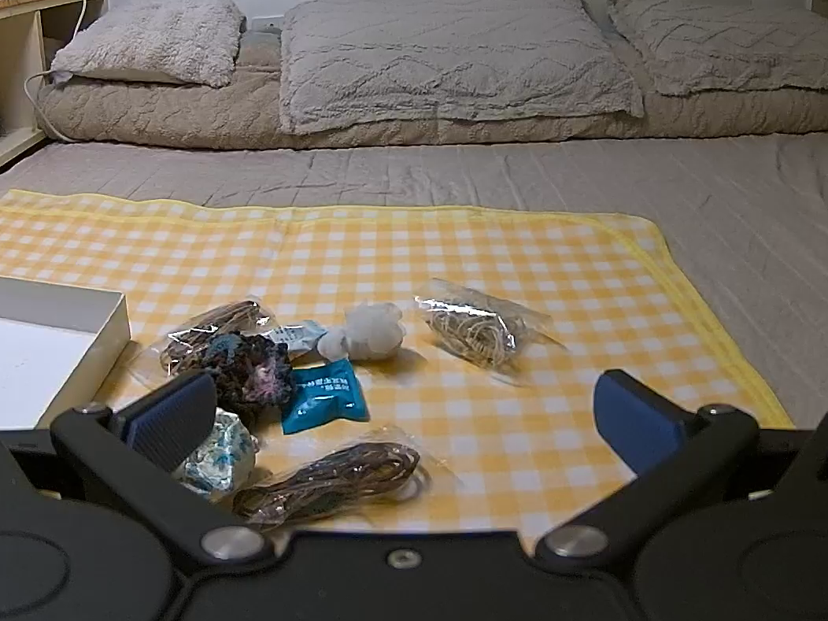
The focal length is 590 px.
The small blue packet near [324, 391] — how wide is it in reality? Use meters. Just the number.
0.057
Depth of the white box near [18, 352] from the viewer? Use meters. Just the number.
0.460
